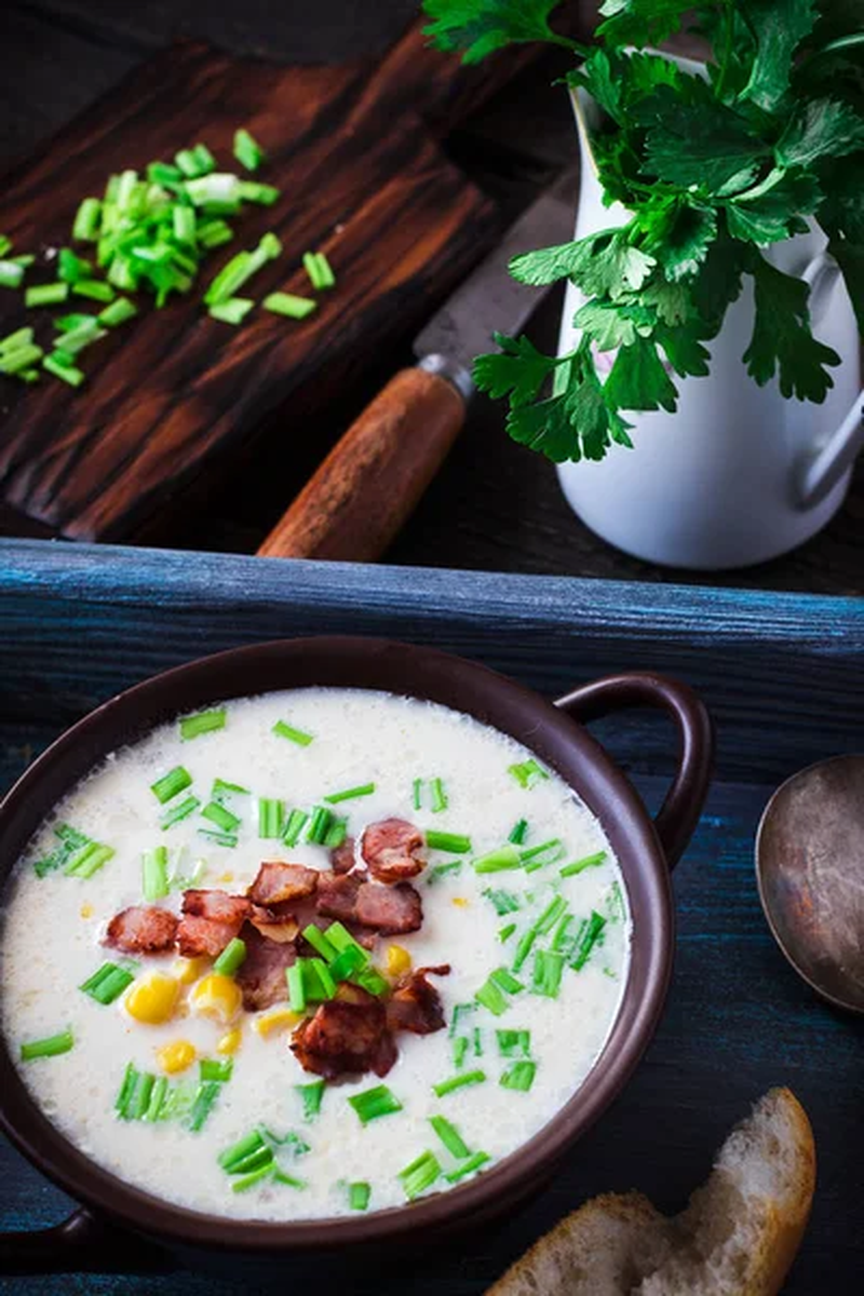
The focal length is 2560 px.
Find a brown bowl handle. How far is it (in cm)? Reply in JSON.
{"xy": [690, 744], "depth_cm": 62.5}
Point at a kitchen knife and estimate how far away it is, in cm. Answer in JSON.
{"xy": [417, 407], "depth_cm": 81.1}
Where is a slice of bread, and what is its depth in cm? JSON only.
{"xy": [696, 1240], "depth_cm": 61.7}
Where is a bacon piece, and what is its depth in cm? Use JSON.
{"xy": [346, 1037], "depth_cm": 58.2}
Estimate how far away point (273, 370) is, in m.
0.85
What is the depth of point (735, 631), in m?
0.70
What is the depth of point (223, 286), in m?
0.88
